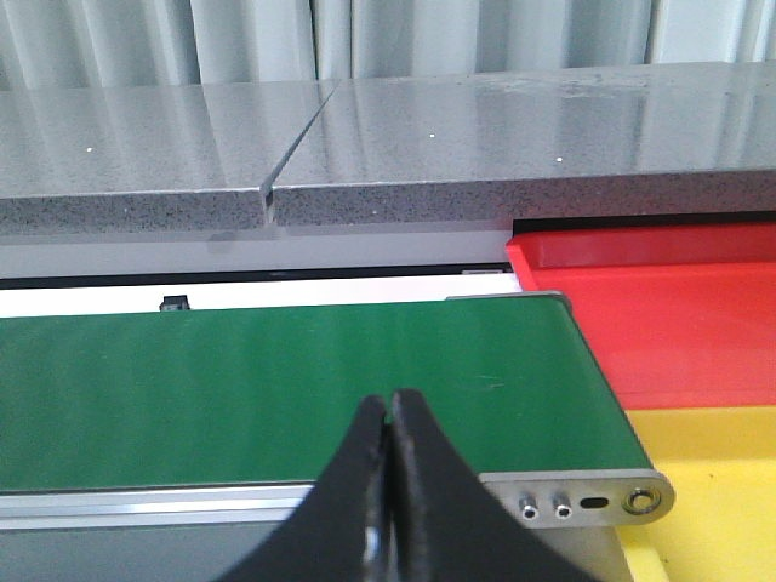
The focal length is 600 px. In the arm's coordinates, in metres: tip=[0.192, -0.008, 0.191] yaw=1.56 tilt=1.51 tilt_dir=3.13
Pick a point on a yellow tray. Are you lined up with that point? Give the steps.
Yellow tray: pixel (715, 454)
Spot straight below the gripper: below the image
Gap right in the image ≈ 0.176 m
Gap up in the image ≈ 0.176 m
Image right, in the arm's axes = (cos(yaw), sin(yaw)) = (cos(1.56), sin(1.56)) = (0.011, 1.000)
Image up, in the arm's axes = (-sin(yaw), cos(yaw)) = (-1.000, 0.011)
Move = gap right × image right + gap up × image up = 0.176 × (0.011, 1.000) + 0.176 × (-1.000, 0.011) = (-0.174, 0.178) m
New position = tip + move = (0.192, -0.008) + (-0.174, 0.178) = (0.018, 0.170) m
Length of the move = √((-0.174)² + 0.178²) = 0.249 m
Lined up (within 0.02 m)? 0.249 ≥ 0.02, so no
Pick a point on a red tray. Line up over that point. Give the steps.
Red tray: pixel (674, 302)
Spot straight below the gripper: below the image
Gap right in the image ≈ 0.231 m
Gap up in the image ≈ 0.355 m
Image right, in the arm's axes = (cos(yaw), sin(yaw)) = (cos(1.56), sin(1.56)) = (0.011, 1.000)
Image up, in the arm's axes = (-sin(yaw), cos(yaw)) = (-1.000, 0.011)
Move = gap right × image right + gap up × image up = 0.231 × (0.011, 1.000) + 0.355 × (-1.000, 0.011) = (-0.352, 0.235) m
New position = tip + move = (0.192, -0.008) + (-0.352, 0.235) = (-0.160, 0.227) m
Length of the move = √((-0.352)² + 0.235²) = 0.423 m
Lined up before the move (within 0.02 m)? 0.423 ≥ 0.02, so no
